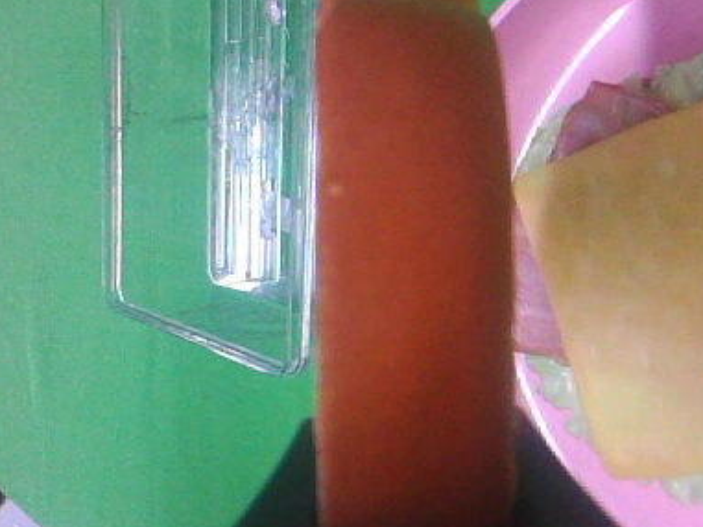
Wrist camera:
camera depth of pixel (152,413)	19.6 inches.
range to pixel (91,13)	19.8 inches.
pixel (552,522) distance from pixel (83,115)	18.8 inches.
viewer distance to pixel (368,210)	3.1 inches.
